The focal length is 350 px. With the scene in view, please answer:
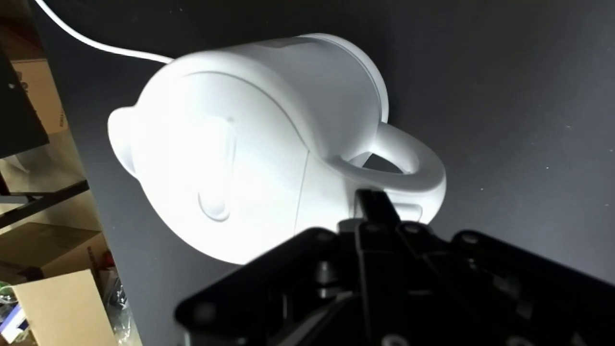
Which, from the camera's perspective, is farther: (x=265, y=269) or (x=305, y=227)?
(x=305, y=227)

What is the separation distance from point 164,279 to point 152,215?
4.32 inches

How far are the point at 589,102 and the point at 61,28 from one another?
1.774 feet

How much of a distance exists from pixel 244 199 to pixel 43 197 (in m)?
1.681

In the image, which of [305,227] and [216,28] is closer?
[305,227]

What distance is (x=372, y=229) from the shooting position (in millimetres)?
127

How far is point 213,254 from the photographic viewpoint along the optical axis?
0.216 meters

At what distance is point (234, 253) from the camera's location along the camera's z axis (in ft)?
0.685

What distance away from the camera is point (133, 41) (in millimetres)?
390

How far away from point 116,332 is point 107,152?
1.483m

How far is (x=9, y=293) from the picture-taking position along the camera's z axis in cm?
153.9

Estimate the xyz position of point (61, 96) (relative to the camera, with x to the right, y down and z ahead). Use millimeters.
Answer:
(-320, -101, 456)

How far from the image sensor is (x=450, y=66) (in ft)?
0.968

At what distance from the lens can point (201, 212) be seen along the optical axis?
20.4cm

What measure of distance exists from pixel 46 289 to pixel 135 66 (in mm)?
1441

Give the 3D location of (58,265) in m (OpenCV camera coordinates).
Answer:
(-1.084, 0.393, 1.527)

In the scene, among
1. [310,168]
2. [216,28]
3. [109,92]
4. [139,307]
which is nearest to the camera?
[310,168]

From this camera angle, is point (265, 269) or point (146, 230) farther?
point (146, 230)

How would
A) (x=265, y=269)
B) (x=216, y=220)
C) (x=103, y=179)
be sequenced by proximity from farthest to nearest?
(x=103, y=179)
(x=216, y=220)
(x=265, y=269)

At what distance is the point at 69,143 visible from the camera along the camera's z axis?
5.167ft

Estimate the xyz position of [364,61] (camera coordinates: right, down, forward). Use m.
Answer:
(0.047, -0.098, 0.303)

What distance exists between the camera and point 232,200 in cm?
19.3

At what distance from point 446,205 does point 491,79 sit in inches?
4.73
